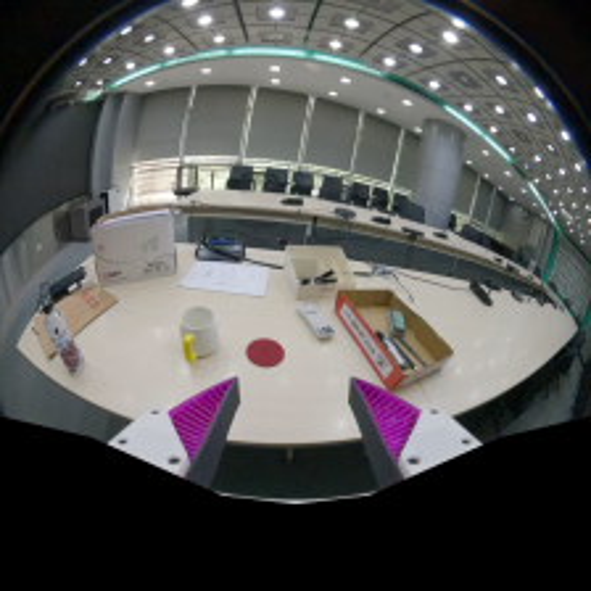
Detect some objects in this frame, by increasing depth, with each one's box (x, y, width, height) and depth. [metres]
- white mug: [179, 306, 40, 55], 0.519 m
- red round coaster: [245, 340, 40, 27], 0.532 m
- white cardboard box: [92, 208, 85, 77], 0.623 m
- white remote control: [298, 301, 37, 39], 0.630 m
- green small box: [390, 309, 16, 26], 0.670 m
- white paper sheet: [179, 261, 90, 35], 0.780 m
- beige plastic bin: [285, 245, 71, 56], 0.795 m
- black office chair: [459, 224, 21, 19], 3.245 m
- black office chair: [398, 201, 27, 23], 3.297 m
- black office chair: [227, 166, 26, 24], 4.205 m
- black office chair: [264, 169, 24, 24], 4.386 m
- black office chair: [290, 171, 24, 24], 4.915 m
- black office chair: [319, 177, 24, 24], 4.916 m
- black office chair: [346, 182, 23, 26], 5.368 m
- black office chair: [372, 187, 18, 27], 5.626 m
- black office chair: [393, 193, 16, 21], 5.747 m

